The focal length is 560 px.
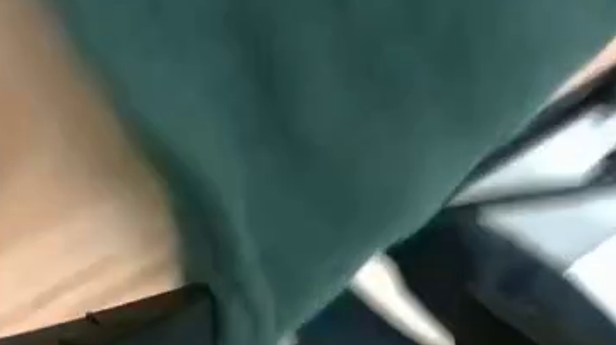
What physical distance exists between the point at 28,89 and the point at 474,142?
0.106 meters

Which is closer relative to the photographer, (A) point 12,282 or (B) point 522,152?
(A) point 12,282

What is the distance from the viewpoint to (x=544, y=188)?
0.182 m

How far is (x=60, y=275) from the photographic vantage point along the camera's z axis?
0.364ft

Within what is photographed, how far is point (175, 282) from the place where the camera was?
0.132 meters

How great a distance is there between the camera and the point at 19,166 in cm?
9.0

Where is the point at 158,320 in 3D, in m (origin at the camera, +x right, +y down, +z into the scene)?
(-0.023, 0.022, 0.082)

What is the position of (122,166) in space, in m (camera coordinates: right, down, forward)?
(-0.035, -0.001, 0.102)

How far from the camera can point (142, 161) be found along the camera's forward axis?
0.339 feet

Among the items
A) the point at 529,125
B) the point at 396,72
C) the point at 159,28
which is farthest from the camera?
the point at 529,125

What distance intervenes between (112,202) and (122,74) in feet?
0.094

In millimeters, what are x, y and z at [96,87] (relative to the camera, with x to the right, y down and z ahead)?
(-34, -14, 88)

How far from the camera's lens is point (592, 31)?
150 mm

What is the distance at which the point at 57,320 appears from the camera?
11.8 centimetres

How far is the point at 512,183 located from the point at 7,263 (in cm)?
15.0

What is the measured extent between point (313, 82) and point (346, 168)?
0.080 feet

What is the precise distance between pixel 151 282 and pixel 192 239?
1.6cm

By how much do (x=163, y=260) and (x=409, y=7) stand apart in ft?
0.249

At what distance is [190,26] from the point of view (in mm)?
91

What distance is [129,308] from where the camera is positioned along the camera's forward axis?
0.091 m

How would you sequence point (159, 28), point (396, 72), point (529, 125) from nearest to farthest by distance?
point (159, 28) → point (396, 72) → point (529, 125)

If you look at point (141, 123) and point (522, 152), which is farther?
point (522, 152)
